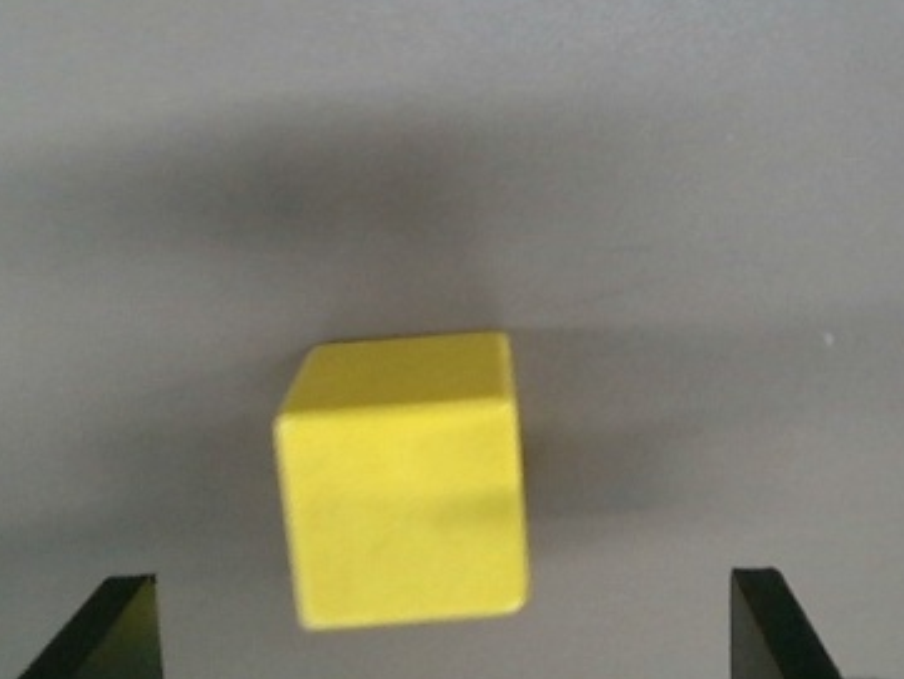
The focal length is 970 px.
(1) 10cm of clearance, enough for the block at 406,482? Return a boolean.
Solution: True
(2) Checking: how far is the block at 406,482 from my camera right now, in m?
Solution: I'd say 0.201m.
